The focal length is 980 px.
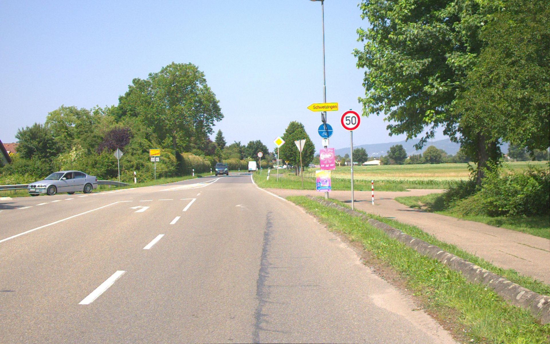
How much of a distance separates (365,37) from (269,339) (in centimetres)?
2743

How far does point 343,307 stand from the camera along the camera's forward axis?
9.99 metres

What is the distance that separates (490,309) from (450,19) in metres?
24.3

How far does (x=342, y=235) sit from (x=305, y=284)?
7.08 metres

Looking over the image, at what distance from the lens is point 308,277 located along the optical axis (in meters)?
12.3

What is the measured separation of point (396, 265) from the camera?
1319cm

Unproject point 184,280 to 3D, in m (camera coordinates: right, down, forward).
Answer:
(-1.07, 1.34, 11.88)

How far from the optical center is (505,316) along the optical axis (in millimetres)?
8435

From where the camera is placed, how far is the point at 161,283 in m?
11.6

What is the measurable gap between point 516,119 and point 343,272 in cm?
1090

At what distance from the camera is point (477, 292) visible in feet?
31.8

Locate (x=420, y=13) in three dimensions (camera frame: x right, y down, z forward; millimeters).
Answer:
(4801, -4994, 31867)

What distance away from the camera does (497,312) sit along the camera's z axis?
339 inches

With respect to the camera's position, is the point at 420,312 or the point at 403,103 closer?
the point at 420,312

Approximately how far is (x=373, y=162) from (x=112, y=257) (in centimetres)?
1500

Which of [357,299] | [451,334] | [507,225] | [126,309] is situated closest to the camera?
[451,334]

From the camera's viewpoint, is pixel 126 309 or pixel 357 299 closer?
pixel 126 309

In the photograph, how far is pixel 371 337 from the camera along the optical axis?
8.36m

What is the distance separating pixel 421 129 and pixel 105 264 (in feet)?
81.9

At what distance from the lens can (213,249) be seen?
51.6ft

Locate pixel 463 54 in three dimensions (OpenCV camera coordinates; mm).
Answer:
(6033, -3580, 31102)

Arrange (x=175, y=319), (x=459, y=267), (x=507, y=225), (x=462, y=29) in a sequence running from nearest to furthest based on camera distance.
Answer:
(x=175, y=319) → (x=459, y=267) → (x=507, y=225) → (x=462, y=29)

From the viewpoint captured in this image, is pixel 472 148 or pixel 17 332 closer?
pixel 17 332
